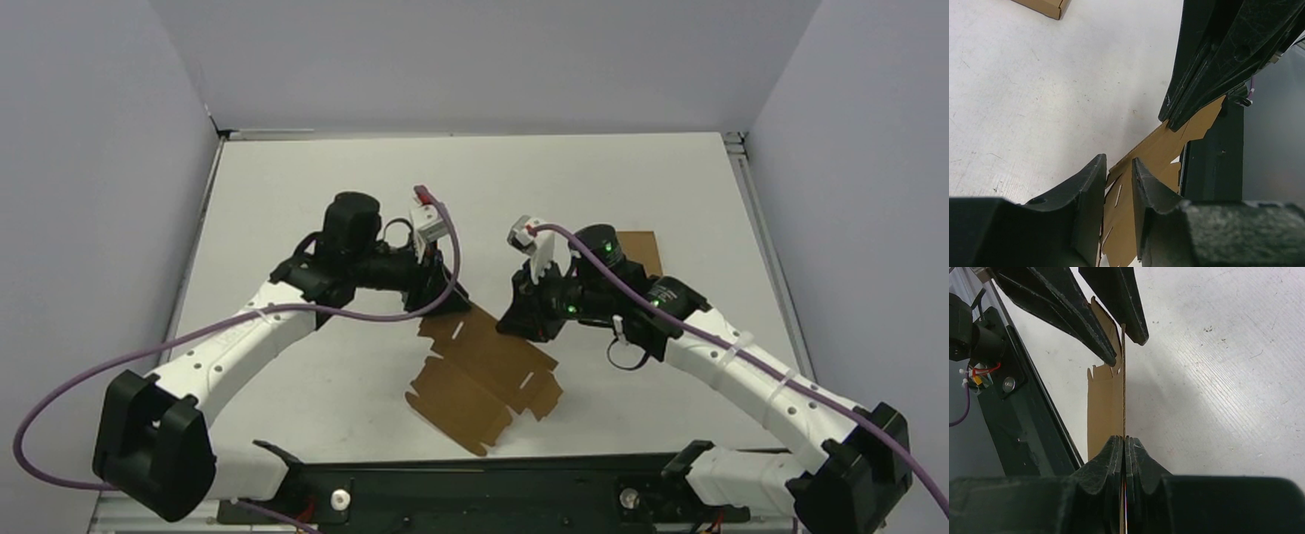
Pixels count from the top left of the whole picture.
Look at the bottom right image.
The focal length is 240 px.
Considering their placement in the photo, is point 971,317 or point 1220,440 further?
point 971,317

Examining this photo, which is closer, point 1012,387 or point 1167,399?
point 1167,399

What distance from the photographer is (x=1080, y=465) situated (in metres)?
0.370

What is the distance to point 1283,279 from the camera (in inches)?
12.01

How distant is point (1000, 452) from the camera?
0.428 meters

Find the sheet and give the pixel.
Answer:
(1105, 416)

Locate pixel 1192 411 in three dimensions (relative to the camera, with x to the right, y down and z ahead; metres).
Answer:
(0.089, 0.015, 0.321)

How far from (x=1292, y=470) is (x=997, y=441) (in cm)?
46.6

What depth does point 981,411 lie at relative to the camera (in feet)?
1.524

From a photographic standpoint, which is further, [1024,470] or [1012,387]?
[1012,387]

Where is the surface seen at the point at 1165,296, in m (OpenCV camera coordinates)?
(0.059, -0.159, 0.360)

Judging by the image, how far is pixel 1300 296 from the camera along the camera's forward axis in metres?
0.295

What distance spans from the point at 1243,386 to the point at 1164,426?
0.115m

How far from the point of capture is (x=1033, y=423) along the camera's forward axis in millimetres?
413

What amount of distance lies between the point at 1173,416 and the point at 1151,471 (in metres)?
0.250

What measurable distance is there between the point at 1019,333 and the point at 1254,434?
44.1cm

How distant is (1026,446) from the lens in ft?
1.345

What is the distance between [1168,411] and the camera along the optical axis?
33.2cm
